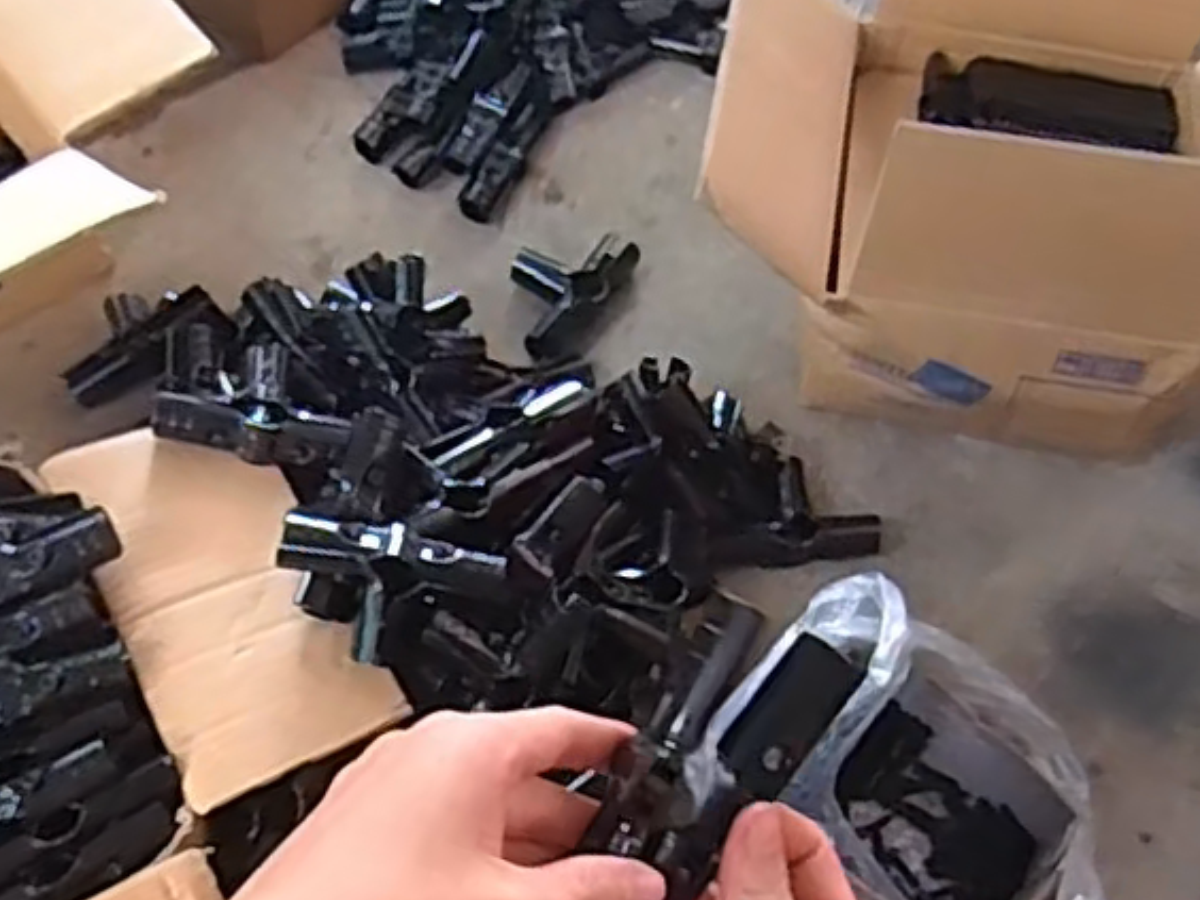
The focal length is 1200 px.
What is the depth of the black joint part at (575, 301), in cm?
101.2
